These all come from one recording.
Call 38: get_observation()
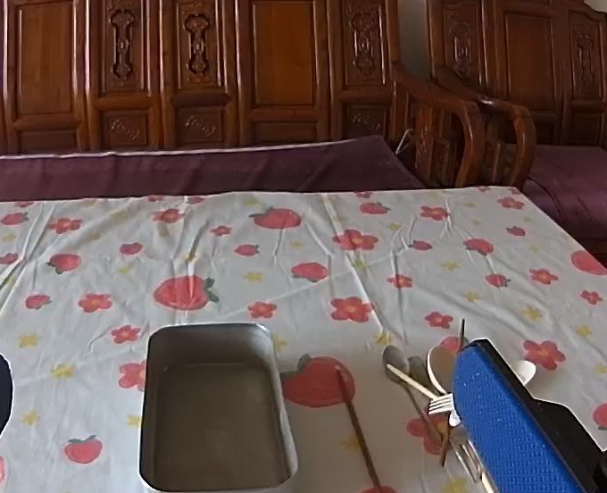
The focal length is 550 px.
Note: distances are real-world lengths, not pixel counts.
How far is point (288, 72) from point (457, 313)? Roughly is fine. 106 centimeters
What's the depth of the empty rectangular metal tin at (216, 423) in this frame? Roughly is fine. 50 centimeters
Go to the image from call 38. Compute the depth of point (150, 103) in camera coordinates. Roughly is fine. 149 centimeters
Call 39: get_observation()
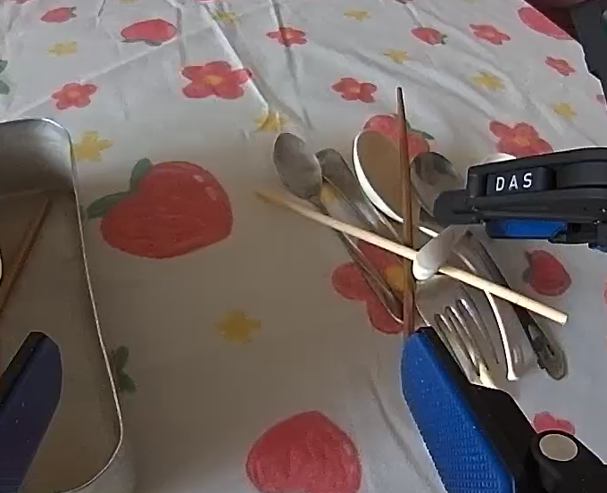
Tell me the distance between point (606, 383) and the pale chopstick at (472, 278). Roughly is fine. 11 centimeters
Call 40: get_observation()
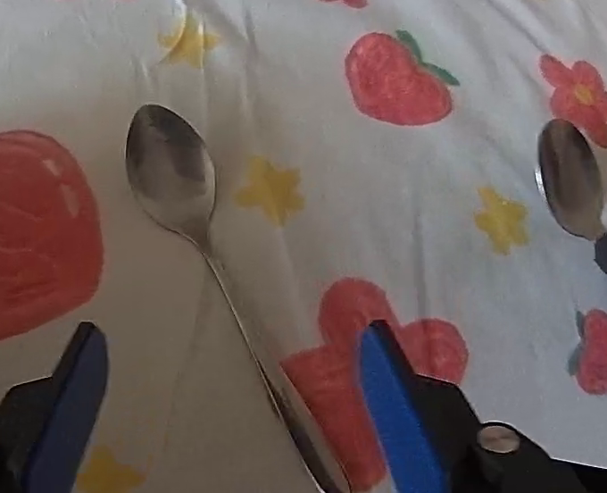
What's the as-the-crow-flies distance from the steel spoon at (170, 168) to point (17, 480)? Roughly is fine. 14 centimeters
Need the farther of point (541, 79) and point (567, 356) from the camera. Point (541, 79)
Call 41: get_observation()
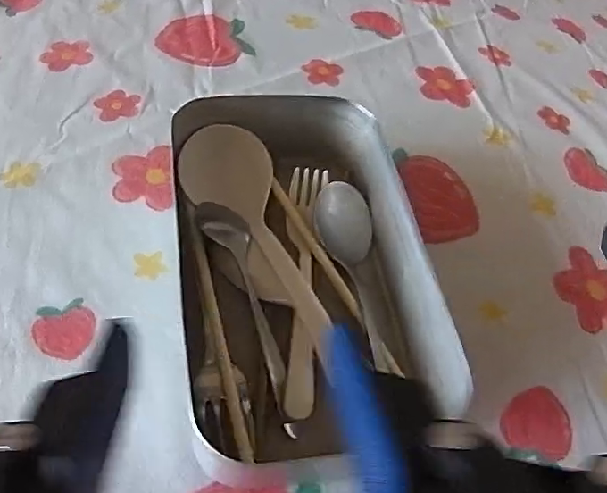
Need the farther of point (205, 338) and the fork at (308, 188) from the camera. The fork at (308, 188)
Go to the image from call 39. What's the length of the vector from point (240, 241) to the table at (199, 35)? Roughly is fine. 24 centimeters
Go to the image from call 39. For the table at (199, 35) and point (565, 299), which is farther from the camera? The table at (199, 35)
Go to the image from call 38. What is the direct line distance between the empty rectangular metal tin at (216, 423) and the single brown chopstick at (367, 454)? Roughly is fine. 14 centimeters
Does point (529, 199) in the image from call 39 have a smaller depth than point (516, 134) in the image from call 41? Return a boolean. True
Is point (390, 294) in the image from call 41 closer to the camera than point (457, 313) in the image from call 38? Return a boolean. True
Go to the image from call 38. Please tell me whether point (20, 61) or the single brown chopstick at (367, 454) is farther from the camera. Point (20, 61)
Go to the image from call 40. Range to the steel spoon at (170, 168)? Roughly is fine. 19 centimeters
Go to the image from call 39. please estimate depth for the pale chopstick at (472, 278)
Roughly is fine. 27 centimeters
